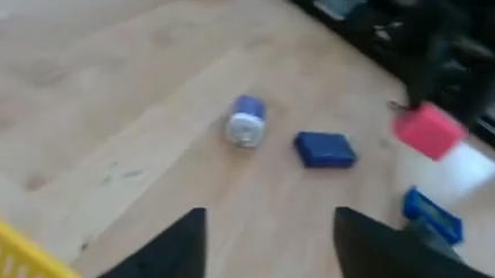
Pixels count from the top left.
Q: Please report the distance between the lens and the blue chunk. Round it. Spell it out.
A: Fourteen inches
Q: Does the blue chunk measure less than 3 inches from side to side? (yes/no)
A: Yes
